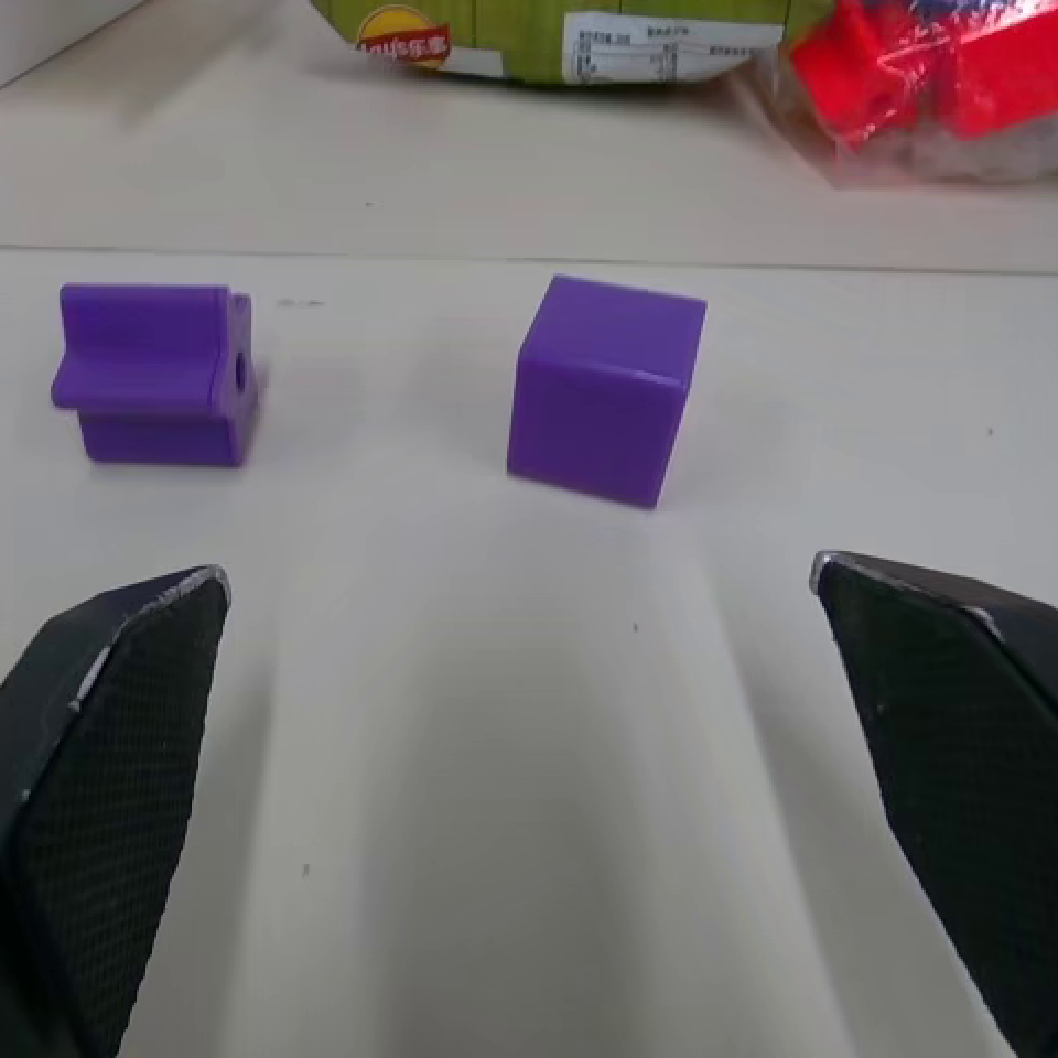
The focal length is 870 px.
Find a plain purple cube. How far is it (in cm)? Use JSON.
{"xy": [607, 386], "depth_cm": 15.7}
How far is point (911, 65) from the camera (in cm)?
26.8
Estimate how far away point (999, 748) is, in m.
0.069
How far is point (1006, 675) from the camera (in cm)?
6.8
